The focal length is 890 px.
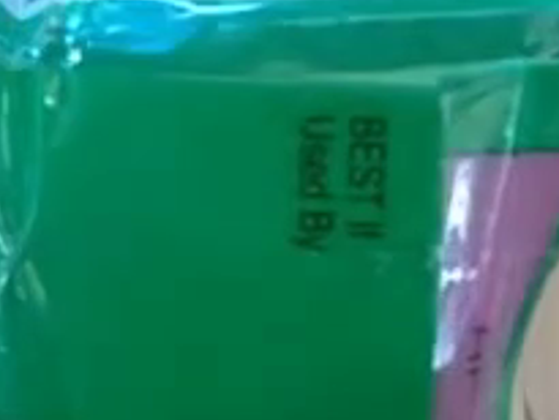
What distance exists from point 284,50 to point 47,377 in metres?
0.023

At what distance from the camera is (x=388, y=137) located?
50 mm

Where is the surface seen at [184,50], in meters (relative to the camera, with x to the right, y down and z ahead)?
(-0.005, -0.009, 0.049)

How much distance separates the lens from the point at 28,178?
0.158 feet

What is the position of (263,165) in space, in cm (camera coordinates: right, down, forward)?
(-0.1, -0.2, 4.9)

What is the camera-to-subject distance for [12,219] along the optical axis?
4.9 centimetres

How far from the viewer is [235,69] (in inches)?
1.92

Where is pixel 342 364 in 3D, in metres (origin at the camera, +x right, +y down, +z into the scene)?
(0.003, 0.009, 0.052)

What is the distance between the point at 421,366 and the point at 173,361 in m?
0.014

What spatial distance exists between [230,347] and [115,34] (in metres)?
0.019

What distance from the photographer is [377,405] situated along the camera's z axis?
52mm

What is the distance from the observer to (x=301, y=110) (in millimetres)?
49

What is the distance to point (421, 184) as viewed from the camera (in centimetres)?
5.0

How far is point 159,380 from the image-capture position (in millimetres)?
50

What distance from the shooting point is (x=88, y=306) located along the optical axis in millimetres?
49
